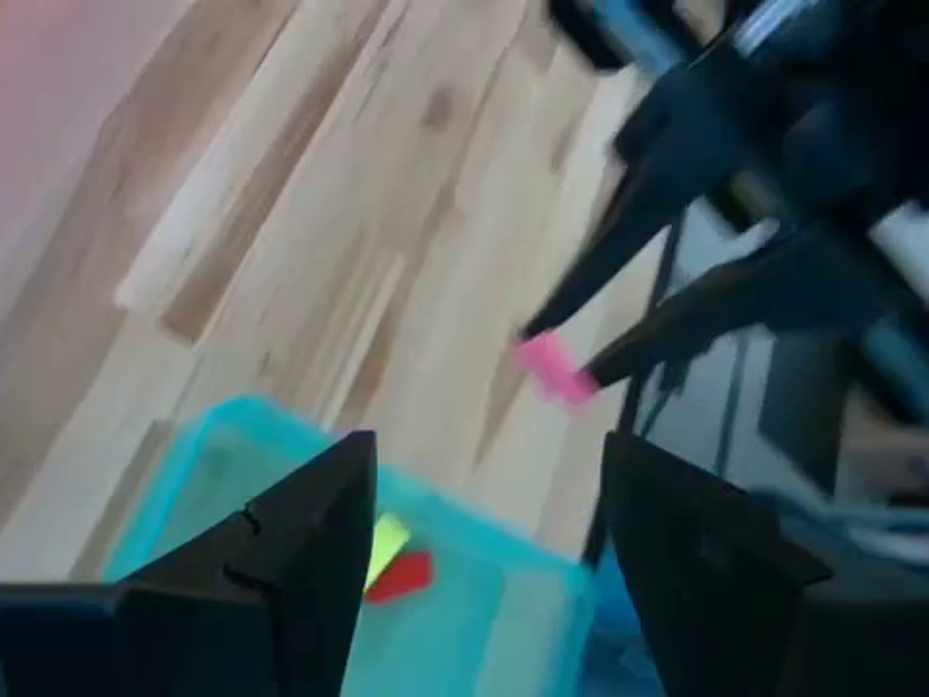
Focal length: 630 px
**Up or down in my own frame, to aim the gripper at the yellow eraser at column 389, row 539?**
You'd move down.

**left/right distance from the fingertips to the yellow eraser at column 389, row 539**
Around 4.2 cm to the left.

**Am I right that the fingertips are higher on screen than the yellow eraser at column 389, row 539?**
Yes.

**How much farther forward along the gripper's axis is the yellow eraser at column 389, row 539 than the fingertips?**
About 20.5 cm, forward only.

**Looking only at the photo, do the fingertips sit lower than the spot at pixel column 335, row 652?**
No.

